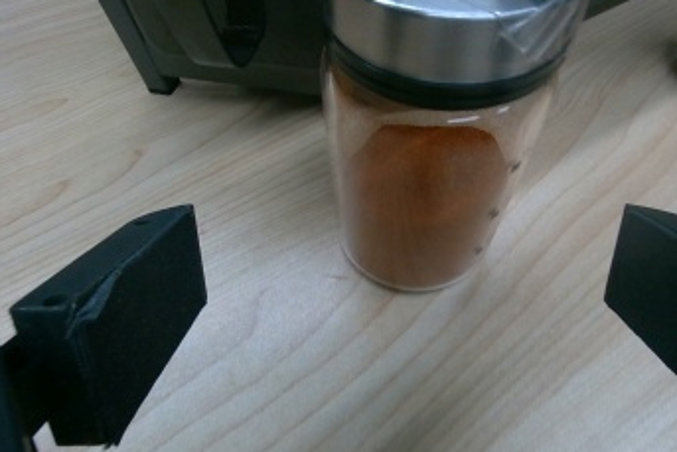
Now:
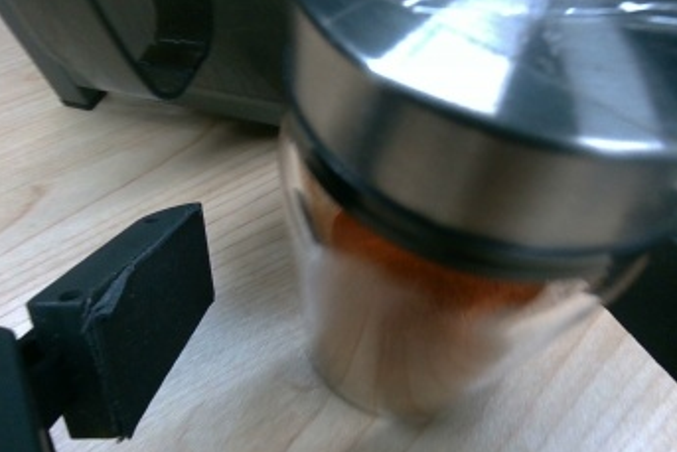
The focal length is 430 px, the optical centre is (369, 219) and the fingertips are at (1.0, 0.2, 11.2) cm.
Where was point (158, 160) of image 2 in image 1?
[224, 127]
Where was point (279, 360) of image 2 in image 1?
[321, 259]
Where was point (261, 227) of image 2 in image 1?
[304, 171]
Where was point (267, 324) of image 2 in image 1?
[311, 235]
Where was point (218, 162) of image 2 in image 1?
[268, 127]
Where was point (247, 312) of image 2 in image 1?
[296, 228]
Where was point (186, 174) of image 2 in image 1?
[245, 136]
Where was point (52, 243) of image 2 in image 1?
[152, 187]
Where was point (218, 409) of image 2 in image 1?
[276, 293]
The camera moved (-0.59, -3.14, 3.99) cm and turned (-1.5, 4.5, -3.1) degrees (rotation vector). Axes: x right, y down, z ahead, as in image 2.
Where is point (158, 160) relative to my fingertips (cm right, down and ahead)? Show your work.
In image 1: (224, 127)
Lens distortion: small
With the camera's turn undone = (224, 127) rotated by (1.5, -4.5, 3.1) degrees = (190, 103)
Disparity in y = 103 - 160 = -57 px
Pixels from centre = 103 - 219 = -116 px
Depth = (focal length * move down - pixels from centre * move ahead) / disparity = (430 * (-3.14) - (-116) * 3.99) / (-57) = (-1350.2 - (-462.84)) / (-57) = -887.36 / (-57) = 15.6 cm
Right of the camera = (x - centre x) * depth / focal length = (158 - 369) * 15.6 / 430 = -7.7 cm
Down from the camera = (y - centre y) * depth / focal length = (160 - 219) * 15.6 / 430 = -2.1 cm
Offset = (right, down, depth) - fingertips = (-7.7, -2.1, 15.6) - (1.0, 0.2, 11.2) = (-8.7, -2.3, 4.4) cm
Between the fingers? no
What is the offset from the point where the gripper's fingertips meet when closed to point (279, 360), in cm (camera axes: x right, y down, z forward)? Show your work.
In image 1: (321, 259)
Lens distortion: small
With the camera's turn undone = (321, 259) rotated by (1.5, -4.5, 3.1) degrees = (285, 244)
Disparity in y = 244 - 360 = -116 px
Pixels from centre = 244 - 219 = 25 px
Depth = (focal length * move down - pixels from centre * move ahead) / disparity = (430 * (-3.14) - 25 * 3.99) / (-116) = (-1350.2 - 99.75) / (-116) = -1449.95 / (-116) = 12.5 cm
Right of the camera = (x - centre x) * depth / focal length = (279 - 369) * 12.5 / 430 = -2.6 cm
Down from the camera = (y - centre y) * depth / focal length = (360 - 219) * 12.5 / 430 = 4.1 cm
Offset = (right, down, depth) - fingertips = (-2.6, 4.1, 12.5) - (1.0, 0.2, 11.2) = (-3.6, 3.9, 1.3) cm
Between the fingers? no
